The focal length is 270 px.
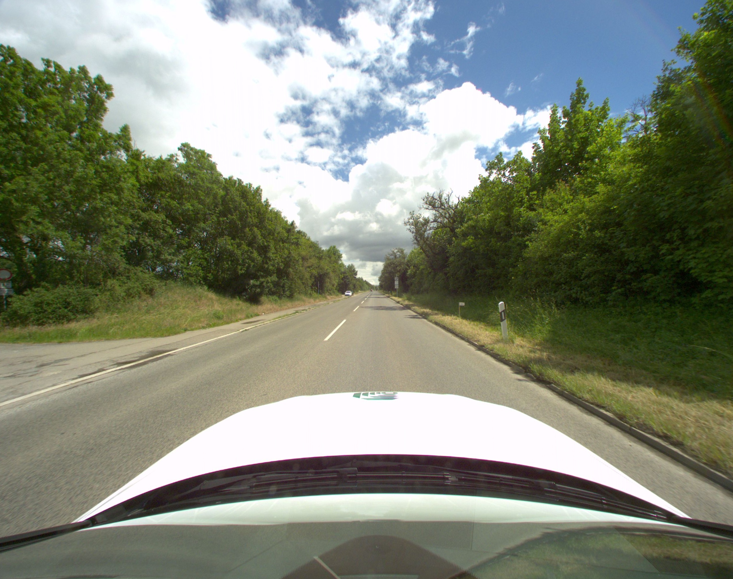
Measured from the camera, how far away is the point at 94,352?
796 cm

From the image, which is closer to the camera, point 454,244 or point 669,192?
point 669,192

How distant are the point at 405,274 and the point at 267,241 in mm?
36010

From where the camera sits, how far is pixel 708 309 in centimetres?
617

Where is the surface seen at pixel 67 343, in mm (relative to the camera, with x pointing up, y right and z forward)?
(-1926, -10683, 9645)

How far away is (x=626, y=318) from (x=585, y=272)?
96.6 inches

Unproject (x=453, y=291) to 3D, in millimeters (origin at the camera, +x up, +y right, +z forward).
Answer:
(-259, 6793, 22695)

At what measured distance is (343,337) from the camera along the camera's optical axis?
8793 millimetres

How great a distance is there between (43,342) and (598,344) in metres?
17.3

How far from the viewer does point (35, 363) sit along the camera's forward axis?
22.7ft

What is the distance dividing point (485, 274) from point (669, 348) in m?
13.2

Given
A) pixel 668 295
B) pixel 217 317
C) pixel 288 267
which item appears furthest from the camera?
pixel 288 267

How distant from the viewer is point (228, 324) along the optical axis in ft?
47.2

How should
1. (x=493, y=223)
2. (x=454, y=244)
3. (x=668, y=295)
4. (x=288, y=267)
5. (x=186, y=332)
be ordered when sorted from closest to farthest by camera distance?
(x=668, y=295) < (x=186, y=332) < (x=493, y=223) < (x=454, y=244) < (x=288, y=267)

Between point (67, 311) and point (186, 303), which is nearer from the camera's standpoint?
point (67, 311)

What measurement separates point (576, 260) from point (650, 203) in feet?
8.47

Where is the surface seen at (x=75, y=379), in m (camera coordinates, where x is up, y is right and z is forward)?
(-1.79, -5.87, 5.44)

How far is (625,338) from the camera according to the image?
6.56m

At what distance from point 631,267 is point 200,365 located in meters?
12.3

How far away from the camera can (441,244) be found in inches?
829

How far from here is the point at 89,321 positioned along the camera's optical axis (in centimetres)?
1192

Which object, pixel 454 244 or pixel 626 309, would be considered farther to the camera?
pixel 454 244

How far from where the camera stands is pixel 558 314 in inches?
348
